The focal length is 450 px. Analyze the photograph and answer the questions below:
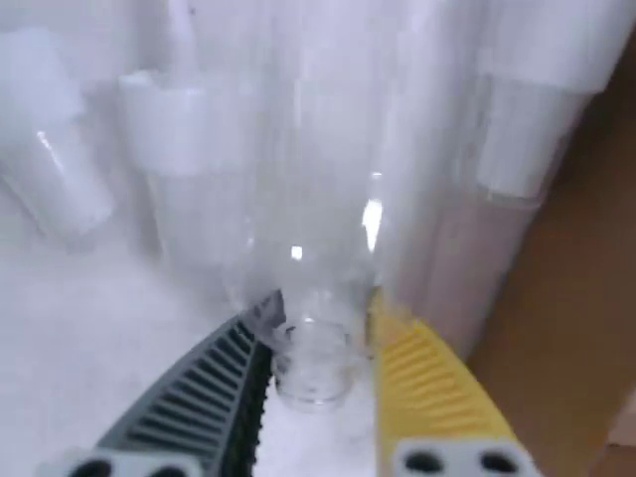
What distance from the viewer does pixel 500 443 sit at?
92mm

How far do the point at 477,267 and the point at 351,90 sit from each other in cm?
6.1

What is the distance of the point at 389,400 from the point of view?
11.2 cm

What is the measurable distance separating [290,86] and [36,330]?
0.323 feet

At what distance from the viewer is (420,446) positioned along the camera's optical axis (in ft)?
0.307

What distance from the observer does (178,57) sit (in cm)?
10.0

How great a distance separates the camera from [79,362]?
132 mm

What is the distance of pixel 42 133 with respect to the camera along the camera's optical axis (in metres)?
0.088

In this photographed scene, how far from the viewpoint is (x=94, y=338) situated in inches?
5.08

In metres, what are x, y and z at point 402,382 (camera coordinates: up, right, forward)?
(-0.037, 0.022, 0.118)

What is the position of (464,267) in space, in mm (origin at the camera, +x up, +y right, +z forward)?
(-8, 41, 127)

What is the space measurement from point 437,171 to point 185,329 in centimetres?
8.2

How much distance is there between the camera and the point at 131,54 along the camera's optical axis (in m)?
0.100

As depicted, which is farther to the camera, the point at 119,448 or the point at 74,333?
the point at 74,333

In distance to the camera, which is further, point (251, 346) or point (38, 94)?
point (251, 346)
